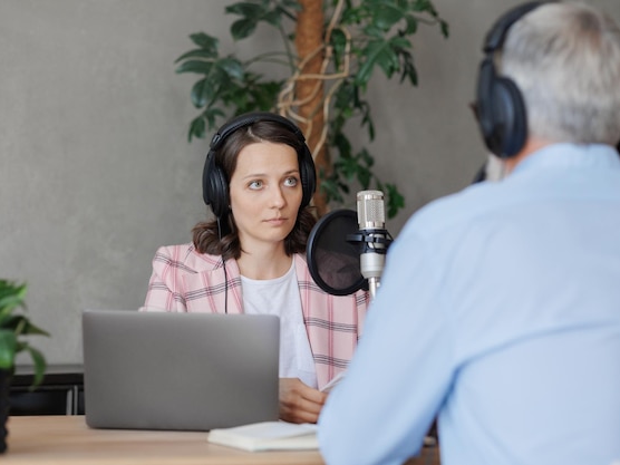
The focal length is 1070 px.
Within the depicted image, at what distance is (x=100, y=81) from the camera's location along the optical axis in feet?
13.7

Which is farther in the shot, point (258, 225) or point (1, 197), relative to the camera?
point (1, 197)

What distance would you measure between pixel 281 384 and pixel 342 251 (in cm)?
35

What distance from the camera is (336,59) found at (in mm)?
4239

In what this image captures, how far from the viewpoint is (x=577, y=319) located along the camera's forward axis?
1.39 meters

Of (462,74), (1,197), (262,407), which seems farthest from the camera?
(462,74)

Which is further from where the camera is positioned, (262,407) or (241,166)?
(241,166)

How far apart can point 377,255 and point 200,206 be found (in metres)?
2.37

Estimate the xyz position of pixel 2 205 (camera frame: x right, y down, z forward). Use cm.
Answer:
(-116, -10, 404)

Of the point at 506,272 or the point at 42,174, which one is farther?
the point at 42,174

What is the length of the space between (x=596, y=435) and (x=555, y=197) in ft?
1.04

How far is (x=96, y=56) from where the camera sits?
419cm

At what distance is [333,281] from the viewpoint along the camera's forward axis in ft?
7.10

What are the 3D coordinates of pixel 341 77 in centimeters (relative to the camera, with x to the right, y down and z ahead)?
(13, -61, 422)

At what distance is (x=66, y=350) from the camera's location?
13.5ft

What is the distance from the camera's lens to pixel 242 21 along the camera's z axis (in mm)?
4140

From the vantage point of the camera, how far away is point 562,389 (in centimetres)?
140

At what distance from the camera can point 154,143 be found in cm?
427

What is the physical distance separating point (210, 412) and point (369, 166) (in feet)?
8.18

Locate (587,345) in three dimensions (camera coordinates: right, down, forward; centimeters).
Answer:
(36, 15, 140)

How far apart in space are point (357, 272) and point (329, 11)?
100 inches

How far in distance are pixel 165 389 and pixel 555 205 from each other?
90 centimetres

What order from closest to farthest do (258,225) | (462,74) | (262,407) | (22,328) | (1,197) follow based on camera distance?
(22,328) → (262,407) → (258,225) → (1,197) → (462,74)
